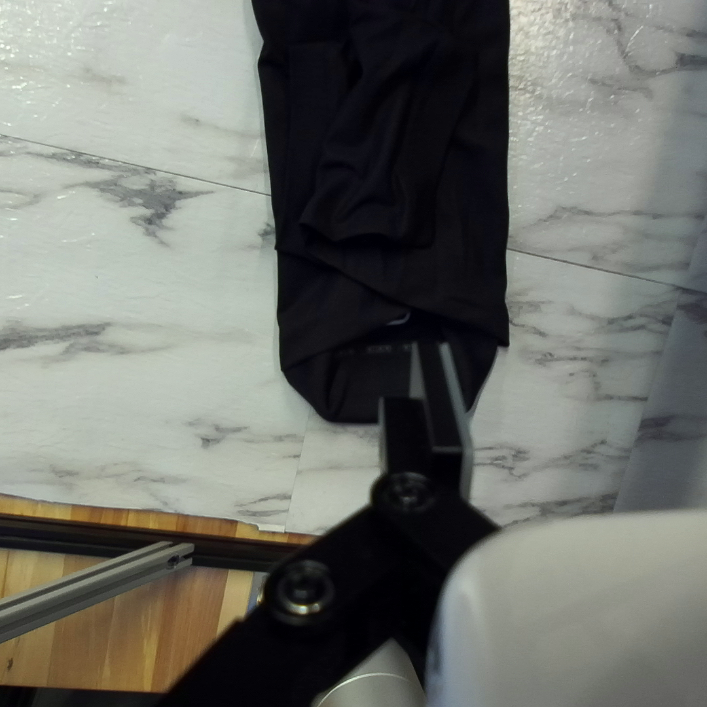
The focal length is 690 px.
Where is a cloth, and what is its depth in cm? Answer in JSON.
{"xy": [382, 69], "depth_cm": 47.9}
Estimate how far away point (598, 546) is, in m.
0.076
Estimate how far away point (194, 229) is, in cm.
52.5
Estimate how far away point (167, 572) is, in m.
0.552
